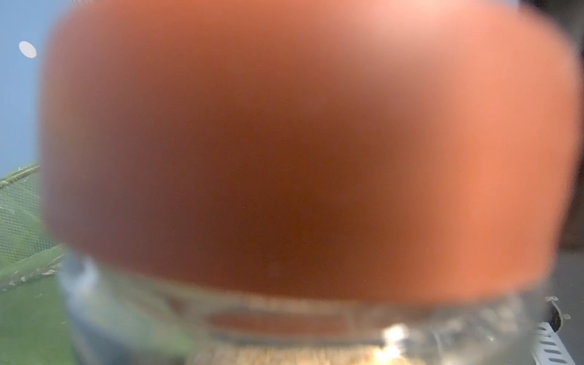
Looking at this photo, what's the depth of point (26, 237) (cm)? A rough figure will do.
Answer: 26 centimetres
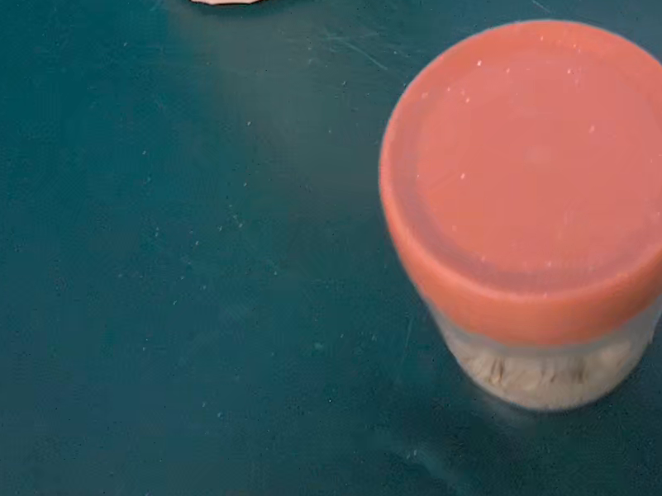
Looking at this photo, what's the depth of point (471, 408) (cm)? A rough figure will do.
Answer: 21 centimetres
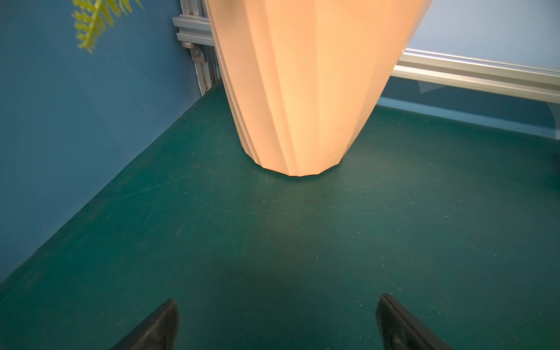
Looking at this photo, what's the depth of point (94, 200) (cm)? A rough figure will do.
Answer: 21 centimetres
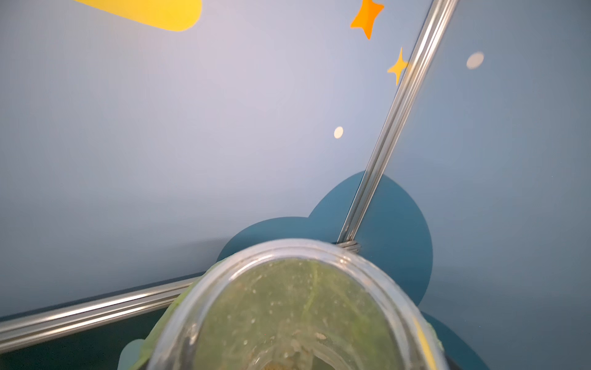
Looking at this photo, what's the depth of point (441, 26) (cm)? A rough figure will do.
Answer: 41 centimetres
